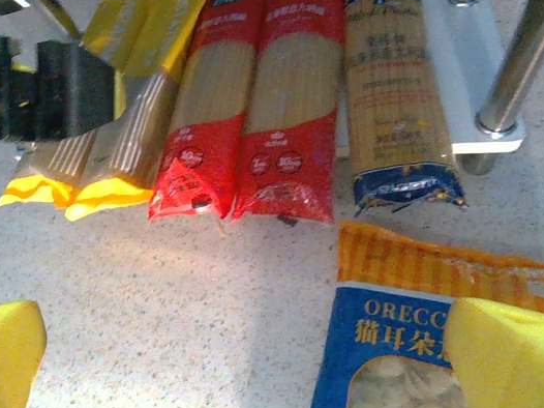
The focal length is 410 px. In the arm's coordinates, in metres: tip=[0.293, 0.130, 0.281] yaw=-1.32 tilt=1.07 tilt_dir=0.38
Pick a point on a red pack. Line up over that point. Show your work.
Red pack: at (195, 183)
Where the gripper would land: (318, 402)
Offset right in the picture ≈ -0.076 m
Offset up in the picture ≈ 0.153 m
Picture right, in the arm's axes = (cos(yaw), sin(yaw)) = (cos(-1.32), sin(-1.32)) = (0.248, -0.969)
Picture up, in the arm's axes = (-sin(yaw), cos(yaw)) = (0.969, 0.248)
Move = offset right · picture right + offset up · picture up = -0.076 · (0.248, -0.969) + 0.153 · (0.969, 0.248) = (0.129, 0.112) m
New position = tip + move = (0.293, 0.130) + (0.129, 0.112) = (0.422, 0.242) m
Length of the move = √(0.129² + 0.112²) = 0.171 m
Lined up before the move (within 0.02 m)? 0.171 ≥ 0.02, so no
